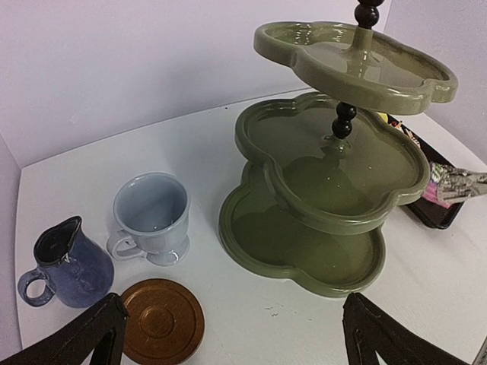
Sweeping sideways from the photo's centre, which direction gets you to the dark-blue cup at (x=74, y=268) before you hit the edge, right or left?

left

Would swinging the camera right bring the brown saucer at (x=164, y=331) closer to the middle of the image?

no

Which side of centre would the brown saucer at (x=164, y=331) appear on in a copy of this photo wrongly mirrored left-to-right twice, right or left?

left

